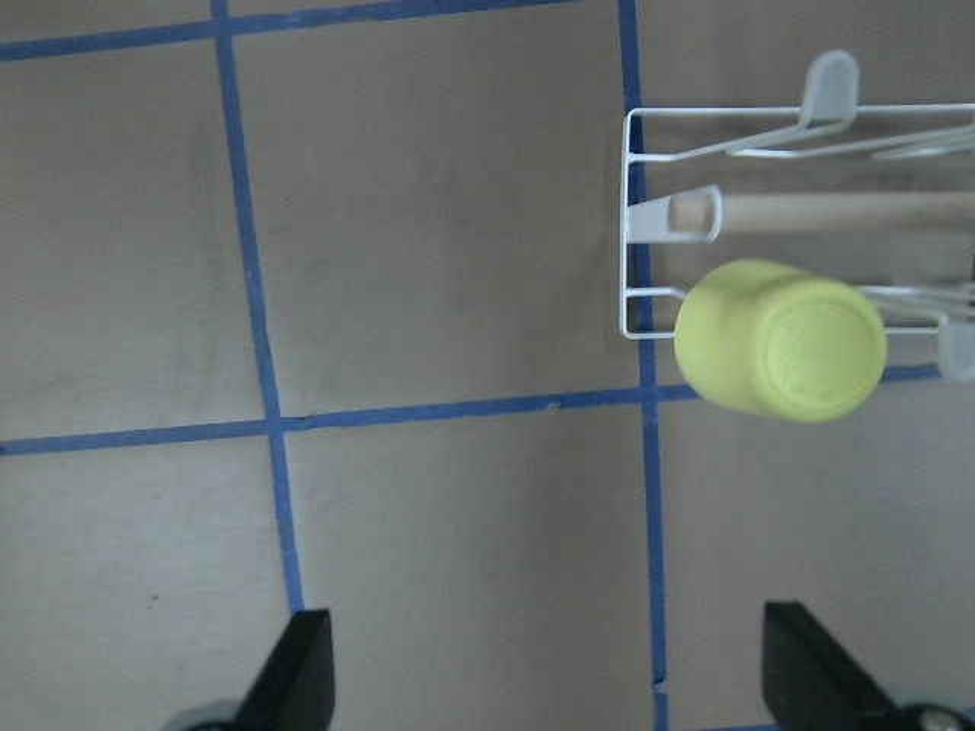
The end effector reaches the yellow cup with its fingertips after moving 10.3 centimeters right, 5.7 centimeters up and 12.6 centimeters forward.
